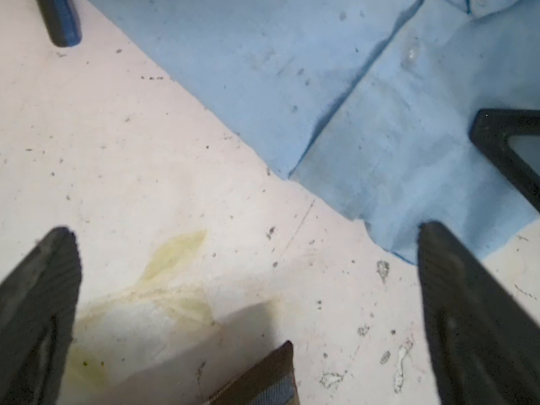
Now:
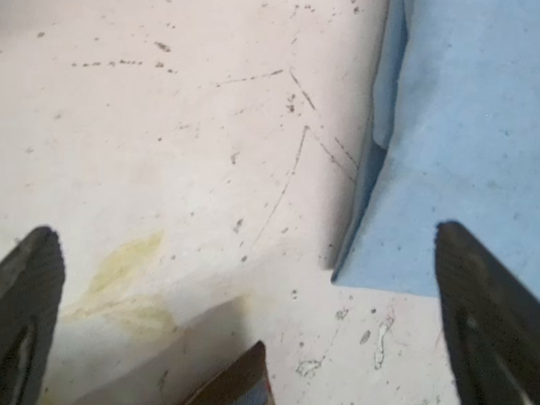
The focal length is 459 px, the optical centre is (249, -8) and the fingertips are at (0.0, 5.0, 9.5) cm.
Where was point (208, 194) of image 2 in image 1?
[245, 200]
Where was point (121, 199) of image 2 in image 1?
[173, 197]
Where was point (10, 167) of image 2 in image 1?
[88, 160]
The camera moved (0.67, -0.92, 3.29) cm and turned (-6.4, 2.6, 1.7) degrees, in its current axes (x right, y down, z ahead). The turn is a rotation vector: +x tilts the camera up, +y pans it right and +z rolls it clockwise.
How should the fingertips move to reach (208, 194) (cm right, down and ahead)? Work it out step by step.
Same point in image 1: (245, 200)
Lens distortion: small
Without the rotation = (245, 200) rotated by (6.4, -2.6, -1.7) degrees = (230, 141)
Shift in y = 141 − 194 = -53 px
Pixels from centre = 141 − (-8) = 149 px
Depth = (focal length × move down − pixels from centre × move ahead) / shift = (459 × (-0.92) − 149 × 3.29) / (-53) = (-422.28 − 490.21) / (-53) = -912.49 / (-53) = 17.2 cm
Right of the camera ≈ -1.6 cm
Down from the camera ≈ 7.1 cm
Offset = (right, down, depth) − fingertips = (-1.6, 7.1, 17.2) − (0.0, 5.0, 9.5) = (-1.6, 2.1, 7.7) cm
Would closing now pinch that exact spot? no
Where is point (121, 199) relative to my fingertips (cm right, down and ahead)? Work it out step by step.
Same point in image 1: (173, 197)
Lens distortion: small
Without the rotation = (173, 197) rotated by (6.4, -2.6, -1.7) degrees = (160, 142)
Shift in y = 142 − 199 = -57 px
Pixels from centre = 142 − (-8) = 150 px
Depth = (focal length × move down − pixels from centre × move ahead) / shift = (459 × (-0.92) − 150 × 3.29) / (-57) = (-422.28 − 493.5) / (-57) = -915.78 / (-57) = 16.1 cm
Right of the camera ≈ -4.5 cm
Down from the camera ≈ 6.8 cm
Offset = (right, down, depth) − fingertips = (-4.5, 6.8, 16.1) − (0.0, 5.0, 9.5) = (-4.5, 1.8, 6.6) cm
Would closing now pinch that exact spot? no
